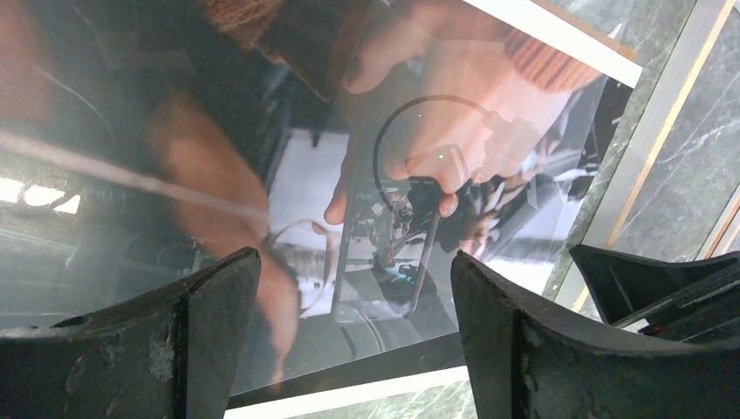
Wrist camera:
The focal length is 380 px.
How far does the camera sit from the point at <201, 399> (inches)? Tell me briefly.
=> In camera coordinates, the point at <201, 399> has a depth of 4 in.
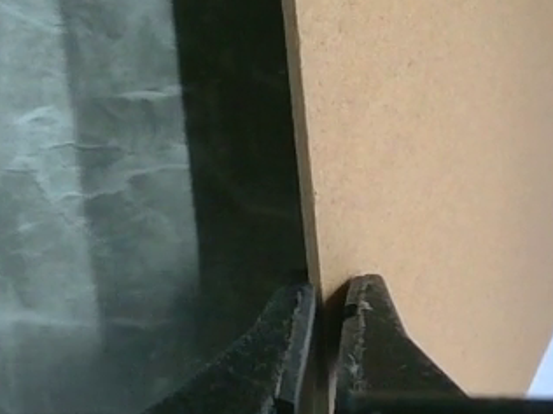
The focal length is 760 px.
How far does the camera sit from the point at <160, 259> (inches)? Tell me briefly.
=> In camera coordinates, the point at <160, 259> has a depth of 6 in.
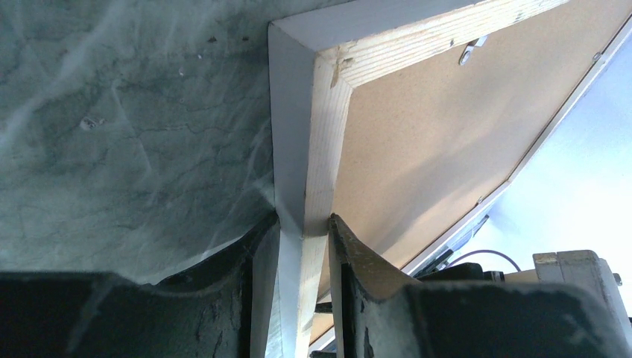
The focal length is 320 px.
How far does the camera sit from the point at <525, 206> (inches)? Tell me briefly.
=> In camera coordinates, the point at <525, 206> has a depth of 30 in.
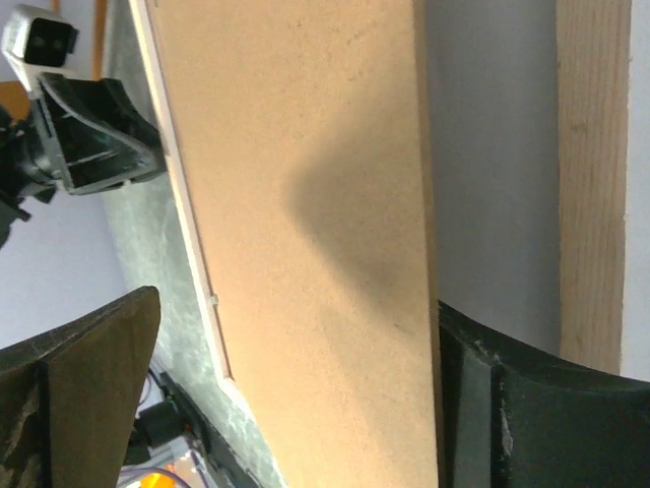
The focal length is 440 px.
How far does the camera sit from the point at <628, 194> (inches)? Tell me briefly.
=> In camera coordinates, the point at <628, 194> has a depth of 4 in.
